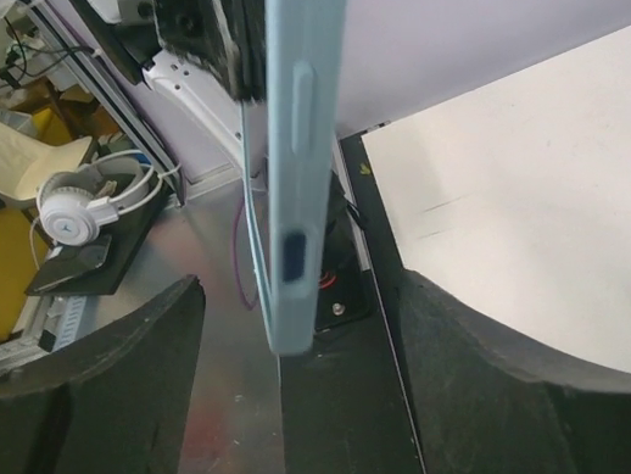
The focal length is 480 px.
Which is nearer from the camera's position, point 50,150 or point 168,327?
point 168,327

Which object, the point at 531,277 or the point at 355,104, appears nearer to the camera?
the point at 531,277

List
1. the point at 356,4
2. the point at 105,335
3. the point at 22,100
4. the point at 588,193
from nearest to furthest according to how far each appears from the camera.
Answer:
the point at 105,335 < the point at 588,193 < the point at 356,4 < the point at 22,100

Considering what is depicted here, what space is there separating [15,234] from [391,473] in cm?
246.8

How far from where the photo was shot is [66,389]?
0.219ft

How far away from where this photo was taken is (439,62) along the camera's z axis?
2.552ft

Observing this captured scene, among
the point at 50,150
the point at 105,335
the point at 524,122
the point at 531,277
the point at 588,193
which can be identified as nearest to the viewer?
the point at 105,335

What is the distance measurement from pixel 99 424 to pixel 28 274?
2.65 m

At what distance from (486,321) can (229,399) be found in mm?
482

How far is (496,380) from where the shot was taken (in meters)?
0.07

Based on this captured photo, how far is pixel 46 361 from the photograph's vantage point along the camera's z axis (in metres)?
0.08

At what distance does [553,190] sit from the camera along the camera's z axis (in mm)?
547

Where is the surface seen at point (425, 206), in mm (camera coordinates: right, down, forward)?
(141, -39, 612)

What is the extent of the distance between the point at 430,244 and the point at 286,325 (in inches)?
18.28

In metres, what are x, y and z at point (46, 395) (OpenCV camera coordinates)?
(-0.036, 0.021, 0.062)

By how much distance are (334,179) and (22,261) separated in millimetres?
2337

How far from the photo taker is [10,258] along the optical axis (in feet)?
7.40

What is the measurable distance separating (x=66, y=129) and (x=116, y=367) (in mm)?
3197

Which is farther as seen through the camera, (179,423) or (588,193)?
(588,193)

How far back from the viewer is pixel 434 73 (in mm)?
791

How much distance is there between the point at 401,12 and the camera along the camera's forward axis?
715 mm

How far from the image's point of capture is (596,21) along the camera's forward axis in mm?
753

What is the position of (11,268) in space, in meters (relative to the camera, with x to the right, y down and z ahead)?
(-1.467, 0.153, 2.247)
